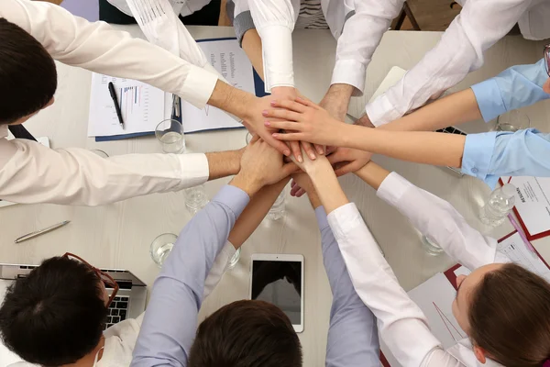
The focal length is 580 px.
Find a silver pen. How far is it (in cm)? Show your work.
Pixel: (41, 231)
Endpoints: (16, 241), (70, 220)
Size in the image = sqrt((70 - 16)^2 + (241 - 220)^2) = 58 px
True size: about 13.8 cm
Depth = focal length * true size / size in the image = 580 * 13.8 / 58 = 138.0 cm
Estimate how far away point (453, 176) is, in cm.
145.0
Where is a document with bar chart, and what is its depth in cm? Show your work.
Pixel: (129, 103)
Endpoints: (90, 107), (163, 106)
Size in the image = sqrt((163 - 90)^2 + (107 - 106)^2) = 73 px
True size: about 19.0 cm
Depth = focal length * true size / size in the image = 580 * 19.0 / 73 = 151.0 cm
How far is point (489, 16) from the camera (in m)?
1.337
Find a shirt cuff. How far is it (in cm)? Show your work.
Pixel: (277, 56)
Endpoints: (275, 25), (280, 85)
Size in the image = sqrt((280 - 275)^2 + (85 - 25)^2) = 60 px
True size: about 14.9 cm
Depth = focal length * true size / size in the image = 580 * 14.9 / 60 = 144.0 cm
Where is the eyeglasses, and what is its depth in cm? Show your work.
Pixel: (99, 275)
Endpoints: (67, 252), (116, 292)
Size in the image = sqrt((116 - 67)^2 + (292 - 252)^2) = 63 px
True size: about 14.0 cm
Depth = focal length * true size / size in the image = 580 * 14.0 / 63 = 128.9 cm
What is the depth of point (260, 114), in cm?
140.3
